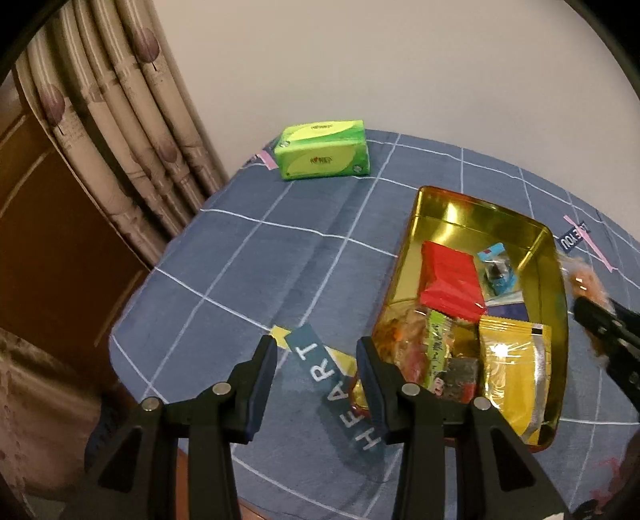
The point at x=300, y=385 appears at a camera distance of 0.193 m.
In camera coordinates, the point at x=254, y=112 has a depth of 0.516 m.
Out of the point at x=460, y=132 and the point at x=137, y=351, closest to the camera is the point at x=137, y=351.
